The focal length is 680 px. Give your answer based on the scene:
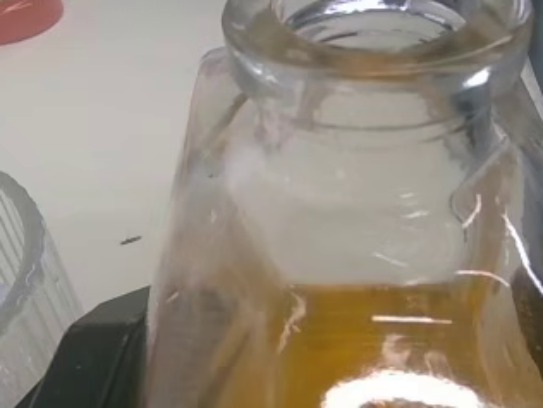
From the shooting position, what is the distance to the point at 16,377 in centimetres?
11.0

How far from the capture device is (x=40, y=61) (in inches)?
14.22

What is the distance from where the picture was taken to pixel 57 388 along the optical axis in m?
0.066

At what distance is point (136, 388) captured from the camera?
0.068 meters
